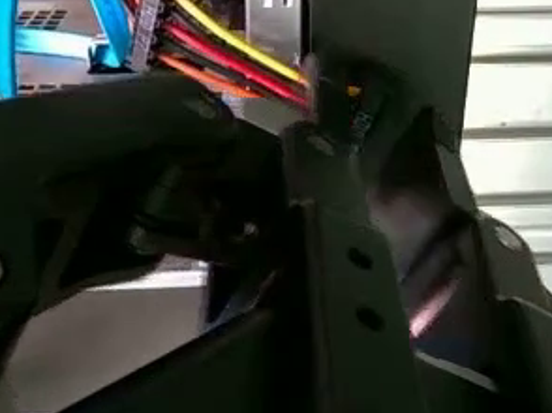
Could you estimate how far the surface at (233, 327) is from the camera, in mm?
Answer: 87
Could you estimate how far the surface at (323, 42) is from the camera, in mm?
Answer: 157
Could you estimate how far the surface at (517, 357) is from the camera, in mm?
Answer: 95
